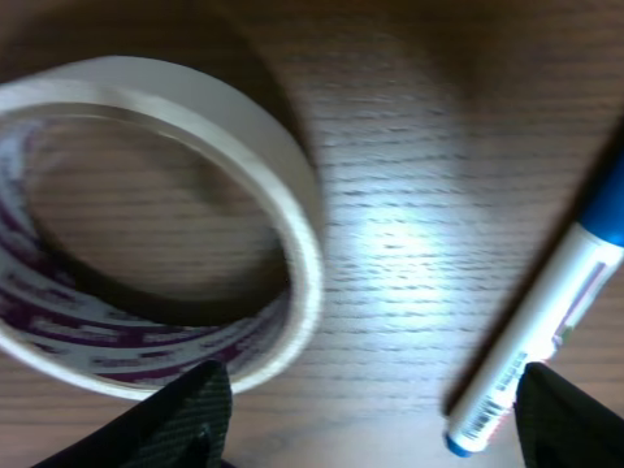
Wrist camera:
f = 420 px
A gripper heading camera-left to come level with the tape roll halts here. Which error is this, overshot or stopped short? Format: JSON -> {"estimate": "stopped short"}
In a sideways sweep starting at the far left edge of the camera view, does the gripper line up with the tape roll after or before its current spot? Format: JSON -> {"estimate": "before"}
